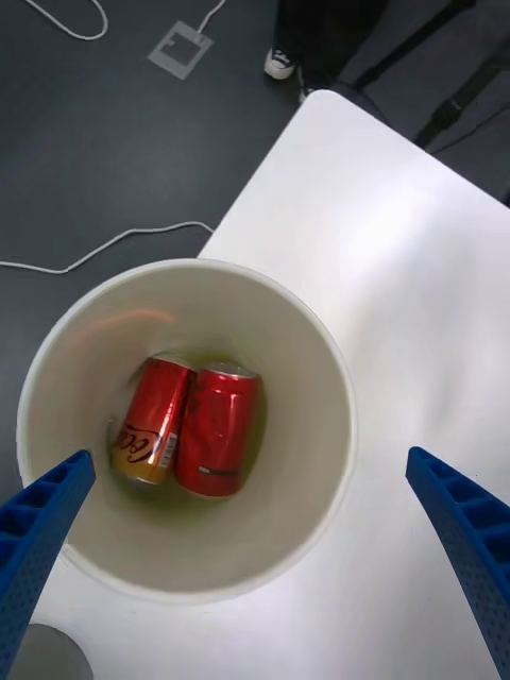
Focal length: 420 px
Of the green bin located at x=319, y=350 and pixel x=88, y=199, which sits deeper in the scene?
Pixel x=88, y=199.
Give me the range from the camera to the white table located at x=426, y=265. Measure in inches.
24 inches.
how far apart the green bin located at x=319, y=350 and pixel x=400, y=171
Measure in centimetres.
49 centimetres.
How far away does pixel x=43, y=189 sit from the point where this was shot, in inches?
52 inches.
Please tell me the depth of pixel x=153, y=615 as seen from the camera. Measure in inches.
17 inches.
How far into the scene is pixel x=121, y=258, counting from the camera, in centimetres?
132 centimetres.
